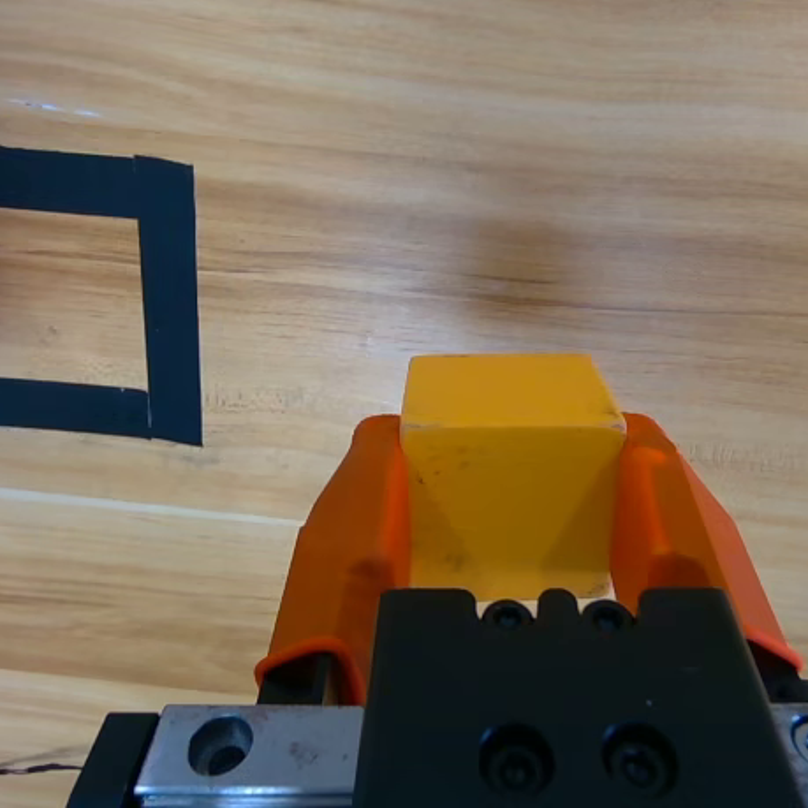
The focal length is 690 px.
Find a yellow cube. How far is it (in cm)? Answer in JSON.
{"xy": [511, 439], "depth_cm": 12.7}
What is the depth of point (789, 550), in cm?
26.7
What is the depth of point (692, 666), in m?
0.073
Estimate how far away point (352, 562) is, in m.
0.101
